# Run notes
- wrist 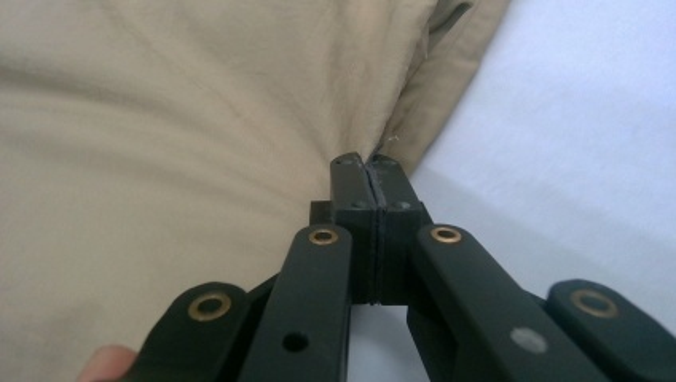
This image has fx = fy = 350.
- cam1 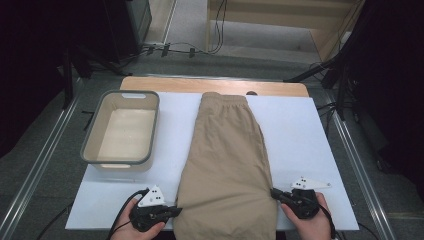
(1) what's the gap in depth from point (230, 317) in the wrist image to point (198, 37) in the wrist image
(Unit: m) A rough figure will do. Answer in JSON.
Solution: {"estimate_m": 0.10}
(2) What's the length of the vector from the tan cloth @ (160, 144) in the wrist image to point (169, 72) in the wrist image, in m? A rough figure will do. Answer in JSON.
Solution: {"estimate_m": 0.04}
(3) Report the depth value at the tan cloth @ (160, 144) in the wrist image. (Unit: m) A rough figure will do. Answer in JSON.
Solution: {"estimate_m": 0.15}
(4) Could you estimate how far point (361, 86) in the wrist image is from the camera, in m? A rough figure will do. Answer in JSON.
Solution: {"estimate_m": 0.13}
